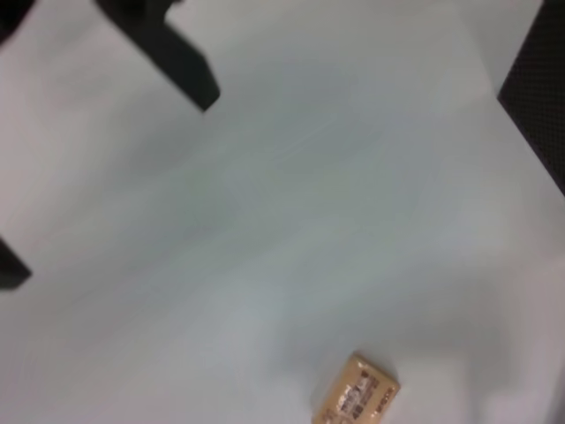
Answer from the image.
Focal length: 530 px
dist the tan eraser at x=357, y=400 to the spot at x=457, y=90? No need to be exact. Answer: 14 cm.
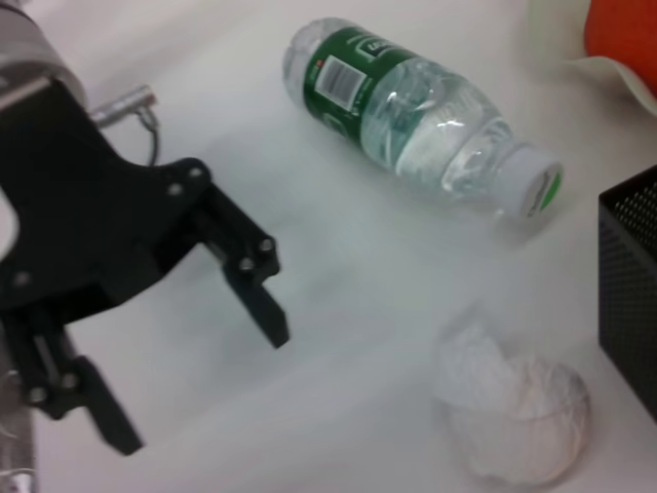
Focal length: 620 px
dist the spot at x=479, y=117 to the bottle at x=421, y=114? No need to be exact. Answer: 3 cm.
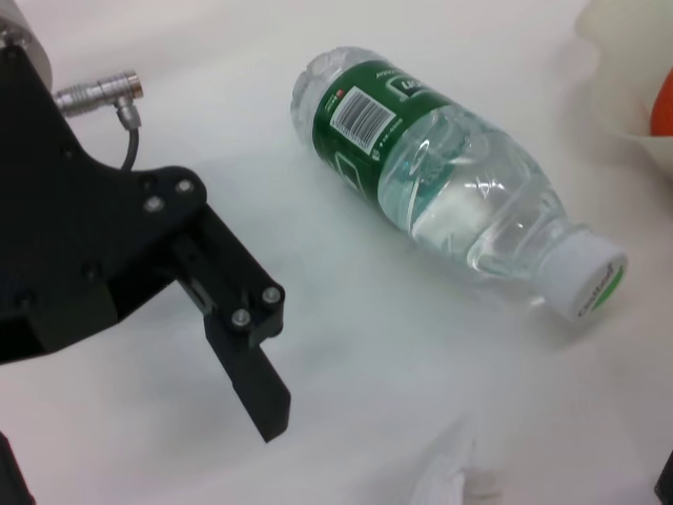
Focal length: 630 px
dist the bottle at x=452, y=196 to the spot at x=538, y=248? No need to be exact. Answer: 4 cm.
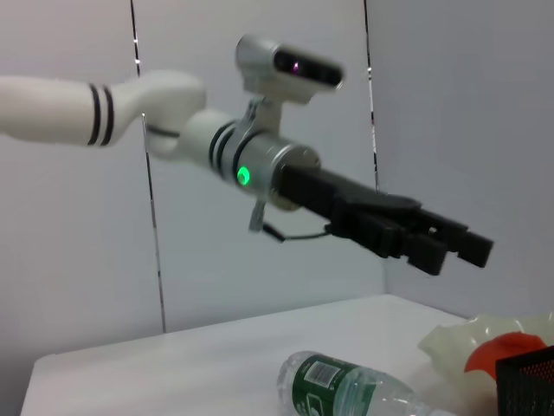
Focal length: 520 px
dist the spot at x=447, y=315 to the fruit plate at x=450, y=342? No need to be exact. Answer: 27 cm.
